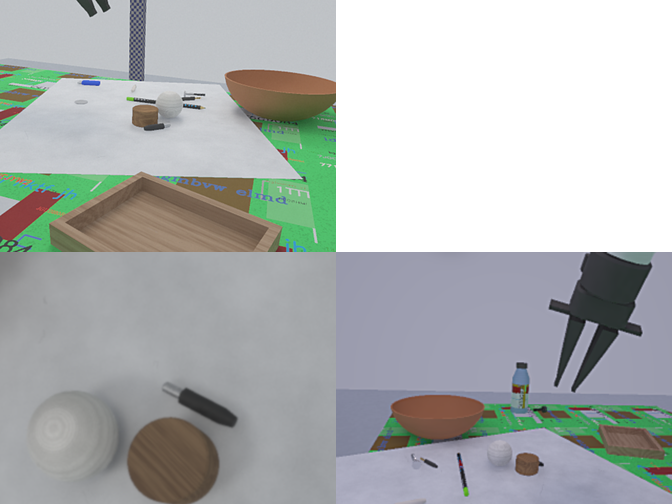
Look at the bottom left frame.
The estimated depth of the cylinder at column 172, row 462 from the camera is 29.1 centimeters.
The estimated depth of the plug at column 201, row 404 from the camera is 31.0 centimeters.
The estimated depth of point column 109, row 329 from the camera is 34.3 centimeters.
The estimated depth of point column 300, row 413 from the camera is 30.4 centimeters.
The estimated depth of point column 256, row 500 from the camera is 30.1 centimeters.
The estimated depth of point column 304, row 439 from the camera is 30.1 centimeters.
